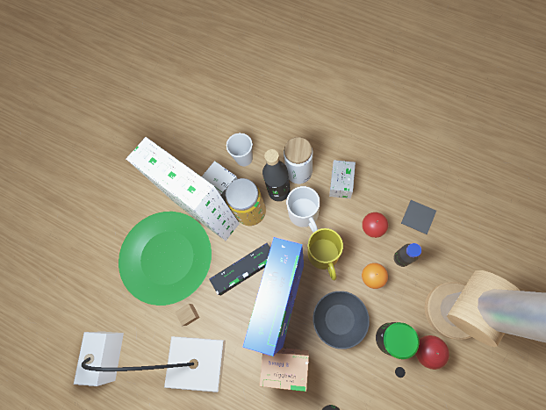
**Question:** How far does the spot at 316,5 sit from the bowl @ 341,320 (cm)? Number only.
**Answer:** 94.5

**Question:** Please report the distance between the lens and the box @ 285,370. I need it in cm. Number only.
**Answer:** 76.6

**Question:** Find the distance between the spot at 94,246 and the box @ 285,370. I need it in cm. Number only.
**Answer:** 61.2

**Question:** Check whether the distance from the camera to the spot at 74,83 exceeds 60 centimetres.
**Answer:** Yep.

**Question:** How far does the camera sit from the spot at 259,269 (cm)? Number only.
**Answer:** 97.6

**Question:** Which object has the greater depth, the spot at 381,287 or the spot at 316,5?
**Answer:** spot at 316,5

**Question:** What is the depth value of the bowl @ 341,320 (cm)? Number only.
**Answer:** 93.6

